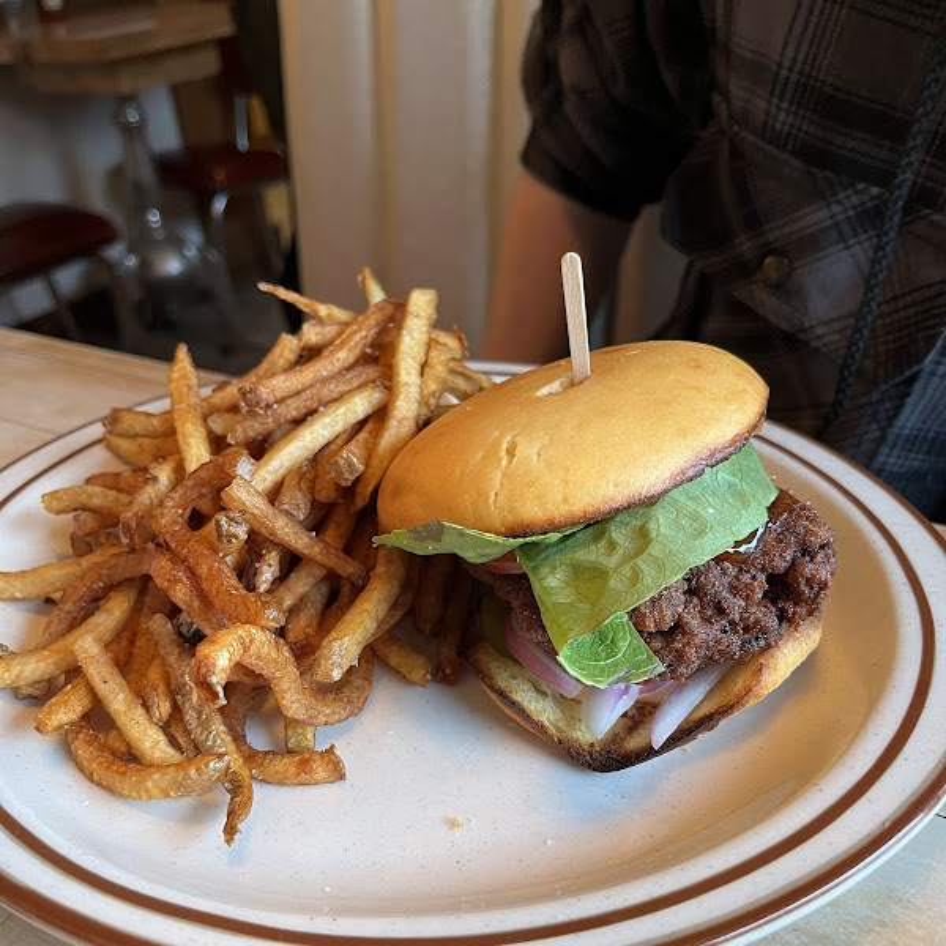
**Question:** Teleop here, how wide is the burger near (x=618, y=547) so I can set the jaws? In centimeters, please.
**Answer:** Roughly 11.7cm.

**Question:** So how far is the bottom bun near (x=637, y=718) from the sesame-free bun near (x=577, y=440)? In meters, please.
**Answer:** Approximately 0.086m.

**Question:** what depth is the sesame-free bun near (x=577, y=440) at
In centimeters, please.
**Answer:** That's 38.8cm.

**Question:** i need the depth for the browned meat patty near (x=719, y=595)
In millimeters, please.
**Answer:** 400mm from the camera.

